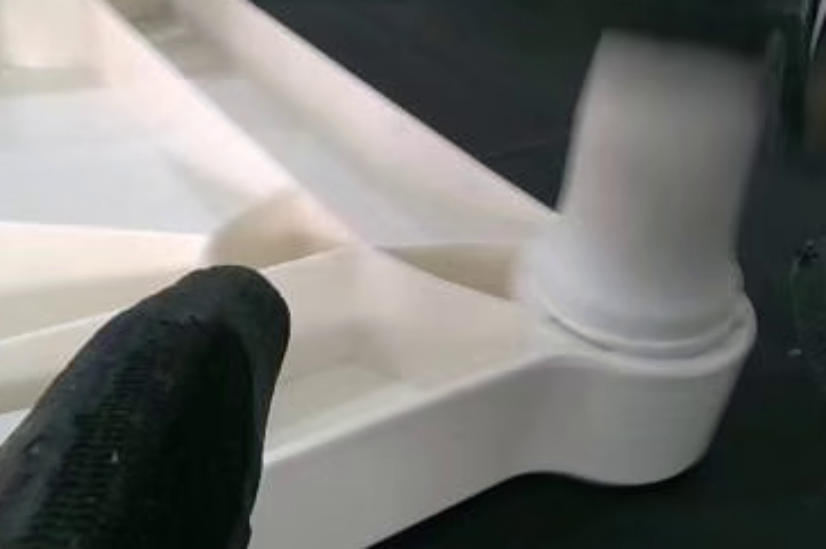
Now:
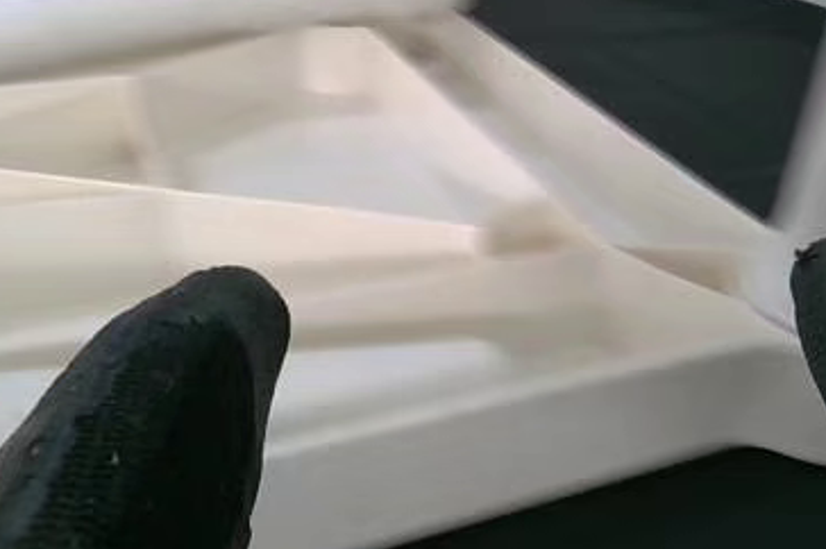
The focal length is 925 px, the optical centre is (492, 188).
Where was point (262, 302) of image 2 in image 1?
on the gripper
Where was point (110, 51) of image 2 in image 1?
out of view
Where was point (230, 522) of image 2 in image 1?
on the gripper
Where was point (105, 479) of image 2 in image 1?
on the gripper
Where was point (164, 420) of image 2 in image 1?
on the gripper
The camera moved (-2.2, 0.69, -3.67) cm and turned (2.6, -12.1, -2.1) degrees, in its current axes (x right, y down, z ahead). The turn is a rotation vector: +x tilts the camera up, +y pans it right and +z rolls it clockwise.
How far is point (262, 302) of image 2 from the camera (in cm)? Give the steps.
In image 1: it moves with the camera, so can't triangulate
Depth ~ 9.5 cm
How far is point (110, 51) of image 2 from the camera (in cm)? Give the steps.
In image 1: out of view, so can't triangulate
Depth ~ 37.1 cm
